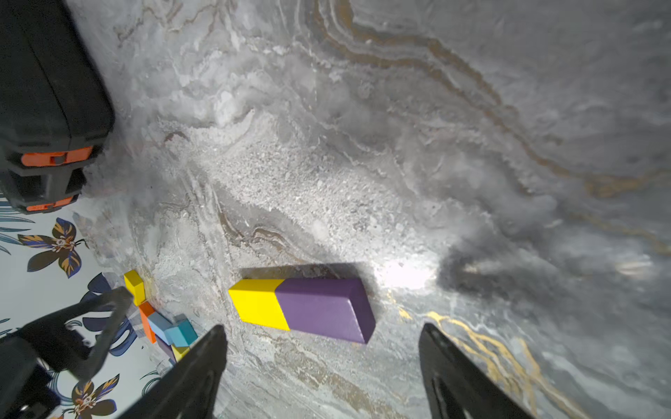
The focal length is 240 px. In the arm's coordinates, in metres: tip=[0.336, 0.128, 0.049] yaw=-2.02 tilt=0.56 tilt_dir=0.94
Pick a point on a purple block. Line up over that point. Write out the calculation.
Purple block: at (325, 306)
Where the gripper would land: (370, 275)
Offset right in the image ~ -0.019 m
Offset up in the image ~ -0.017 m
Image right, in the arm's axes = (cos(yaw), sin(yaw)) = (cos(-2.02), sin(-2.02)) = (-0.434, -0.901)
Image up, in the arm's axes = (-sin(yaw), cos(yaw)) = (0.901, -0.434)
Move = offset right * image right + offset up * image up = -0.019 * (-0.434, -0.901) + (-0.017) * (0.901, -0.434) = (-0.007, 0.024) m
New position = tip + move = (0.336, 0.128) + (-0.007, 0.024) = (0.329, 0.152) m
Length of the move = sqrt((-0.007)**2 + 0.024**2) = 0.025 m
Lined up to begin with (within 0.02 m)? 0.025 >= 0.02, so no
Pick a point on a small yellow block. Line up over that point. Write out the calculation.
Small yellow block: at (134, 281)
Where the gripper would land: (370, 275)
Offset right in the image ~ -0.388 m
Offset up in the image ~ -0.165 m
Image right, in the arm's axes = (cos(yaw), sin(yaw)) = (cos(-2.02), sin(-2.02)) = (-0.434, -0.901)
Image up, in the arm's axes = (-sin(yaw), cos(yaw)) = (0.901, -0.434)
Move = offset right * image right + offset up * image up = -0.388 * (-0.434, -0.901) + (-0.165) * (0.901, -0.434) = (0.020, 0.421) m
New position = tip + move = (0.336, 0.128) + (0.020, 0.421) = (0.356, 0.549) m
Length of the move = sqrt(0.020**2 + 0.421**2) = 0.421 m
Lined up to begin with (within 0.02 m)? 0.421 >= 0.02, so no
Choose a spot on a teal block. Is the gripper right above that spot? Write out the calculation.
Teal block: at (182, 335)
Where the gripper would land: (370, 275)
Offset right in the image ~ -0.248 m
Offset up in the image ~ -0.186 m
Image right, in the arm's axes = (cos(yaw), sin(yaw)) = (cos(-2.02), sin(-2.02)) = (-0.434, -0.901)
Image up, in the arm's axes = (-sin(yaw), cos(yaw)) = (0.901, -0.434)
Move = offset right * image right + offset up * image up = -0.248 * (-0.434, -0.901) + (-0.186) * (0.901, -0.434) = (-0.060, 0.304) m
New position = tip + move = (0.336, 0.128) + (-0.060, 0.304) = (0.276, 0.432) m
Length of the move = sqrt((-0.060)**2 + 0.304**2) = 0.310 m
Lined up (within 0.02 m)? 0.310 >= 0.02, so no
